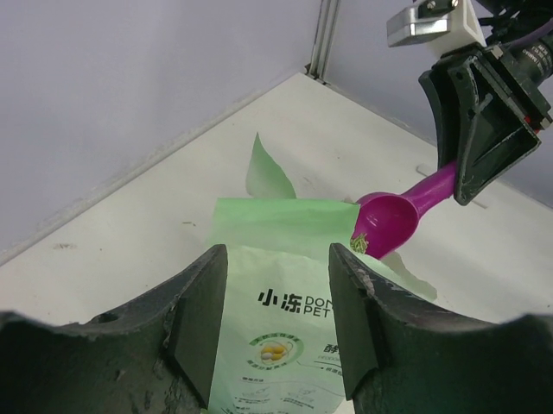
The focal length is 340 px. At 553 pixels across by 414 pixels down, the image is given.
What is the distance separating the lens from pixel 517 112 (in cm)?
27.5

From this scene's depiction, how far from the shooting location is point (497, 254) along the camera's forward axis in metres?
0.591

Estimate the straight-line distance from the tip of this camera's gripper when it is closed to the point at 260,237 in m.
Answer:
0.089

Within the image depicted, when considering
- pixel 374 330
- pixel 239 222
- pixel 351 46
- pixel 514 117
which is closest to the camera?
pixel 374 330

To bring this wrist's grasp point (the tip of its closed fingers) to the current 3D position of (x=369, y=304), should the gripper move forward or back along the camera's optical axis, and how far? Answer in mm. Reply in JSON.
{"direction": "back", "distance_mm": 67}

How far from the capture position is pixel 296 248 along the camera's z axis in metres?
0.246

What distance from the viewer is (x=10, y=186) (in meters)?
0.444

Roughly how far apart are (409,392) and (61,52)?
49.5cm

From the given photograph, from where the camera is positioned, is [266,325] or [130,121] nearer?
[266,325]

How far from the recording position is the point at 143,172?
0.619m

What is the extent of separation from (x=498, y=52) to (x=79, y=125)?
50.1cm

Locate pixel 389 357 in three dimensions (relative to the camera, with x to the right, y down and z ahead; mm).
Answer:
(21, 30, 66)

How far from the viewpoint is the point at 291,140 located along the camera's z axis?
0.710 meters

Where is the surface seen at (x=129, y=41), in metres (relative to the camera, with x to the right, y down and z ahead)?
(-0.210, -0.227, 0.459)

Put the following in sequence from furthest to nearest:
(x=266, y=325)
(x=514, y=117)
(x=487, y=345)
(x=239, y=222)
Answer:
(x=514, y=117)
(x=266, y=325)
(x=239, y=222)
(x=487, y=345)

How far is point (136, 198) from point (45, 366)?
592 mm

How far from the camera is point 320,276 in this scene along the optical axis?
0.833 feet

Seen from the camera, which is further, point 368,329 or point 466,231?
point 466,231

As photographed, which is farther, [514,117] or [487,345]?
[514,117]

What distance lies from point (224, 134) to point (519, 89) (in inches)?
20.95

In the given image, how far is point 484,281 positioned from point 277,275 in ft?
1.529

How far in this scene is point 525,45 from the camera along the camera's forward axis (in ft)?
0.911

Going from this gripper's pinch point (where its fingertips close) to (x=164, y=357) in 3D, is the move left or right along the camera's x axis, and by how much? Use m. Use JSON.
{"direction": "left", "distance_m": 0.021}

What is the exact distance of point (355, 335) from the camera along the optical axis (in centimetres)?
9.6

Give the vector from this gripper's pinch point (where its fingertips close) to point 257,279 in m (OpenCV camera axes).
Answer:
(-0.015, 0.034, 0.095)

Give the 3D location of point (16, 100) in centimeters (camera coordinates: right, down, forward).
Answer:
(-31.1, -12.4, 39.1)

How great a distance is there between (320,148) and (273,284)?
49.7 centimetres
